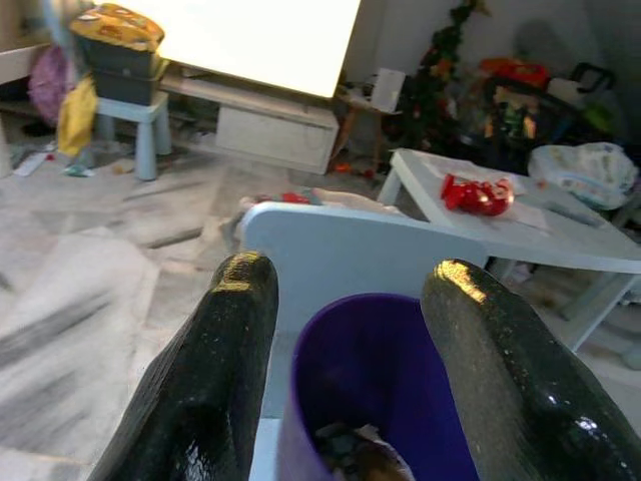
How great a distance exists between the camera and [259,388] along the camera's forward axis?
0.248ft

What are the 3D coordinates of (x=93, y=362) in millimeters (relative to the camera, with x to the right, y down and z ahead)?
(-528, 285, 922)

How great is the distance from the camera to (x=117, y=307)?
1.06m

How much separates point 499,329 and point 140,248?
4.379 ft

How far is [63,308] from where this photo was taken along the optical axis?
1011mm

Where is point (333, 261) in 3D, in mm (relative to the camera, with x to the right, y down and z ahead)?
(12, 30, 532)

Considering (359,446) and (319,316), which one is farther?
(359,446)

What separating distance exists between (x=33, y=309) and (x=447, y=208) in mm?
1060

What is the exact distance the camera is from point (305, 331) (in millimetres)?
400

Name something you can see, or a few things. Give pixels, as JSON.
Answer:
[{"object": "bin", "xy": [377, 386]}]

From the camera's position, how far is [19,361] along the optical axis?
883 mm

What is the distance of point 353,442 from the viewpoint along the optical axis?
549mm

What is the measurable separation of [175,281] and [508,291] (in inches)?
47.58

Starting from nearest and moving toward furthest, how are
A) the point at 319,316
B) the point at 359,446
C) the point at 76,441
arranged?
the point at 319,316 → the point at 359,446 → the point at 76,441

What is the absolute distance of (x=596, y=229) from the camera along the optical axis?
48.51 inches

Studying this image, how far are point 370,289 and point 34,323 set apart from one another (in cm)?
86.2

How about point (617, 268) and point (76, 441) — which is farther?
point (617, 268)

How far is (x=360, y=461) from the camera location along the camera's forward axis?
1.774ft
